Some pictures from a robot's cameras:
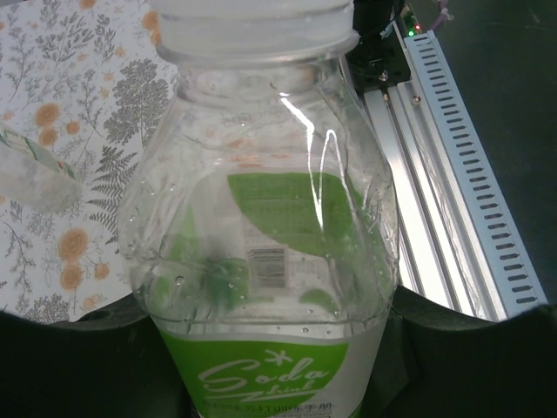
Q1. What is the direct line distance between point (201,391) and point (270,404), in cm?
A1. 1.7 centimetres.

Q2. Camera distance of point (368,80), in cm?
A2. 43.1 centimetres.

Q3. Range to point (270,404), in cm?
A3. 7.6 centimetres.

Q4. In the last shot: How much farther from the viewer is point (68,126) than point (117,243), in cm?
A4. 7.2 centimetres.

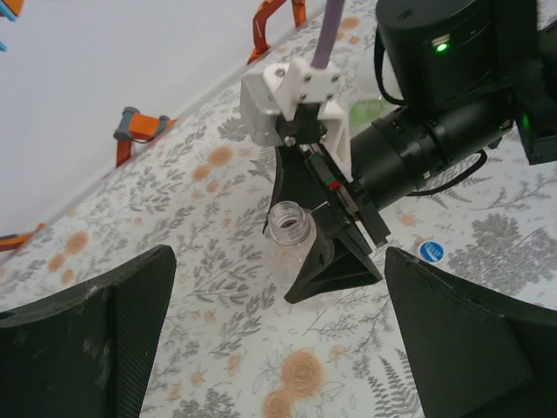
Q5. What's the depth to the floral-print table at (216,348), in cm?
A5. 39.5 centimetres.

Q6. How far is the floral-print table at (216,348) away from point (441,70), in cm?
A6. 35.5 centimetres.

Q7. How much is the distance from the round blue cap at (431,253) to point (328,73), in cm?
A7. 28.6 centimetres.

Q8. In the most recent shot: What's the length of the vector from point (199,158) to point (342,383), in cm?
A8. 38.9 centimetres.

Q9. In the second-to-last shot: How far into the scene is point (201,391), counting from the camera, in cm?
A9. 8.0 centimetres.

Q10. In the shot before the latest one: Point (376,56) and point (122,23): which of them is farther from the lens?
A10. Point (122,23).

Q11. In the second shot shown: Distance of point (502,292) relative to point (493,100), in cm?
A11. 23.1 centimetres.

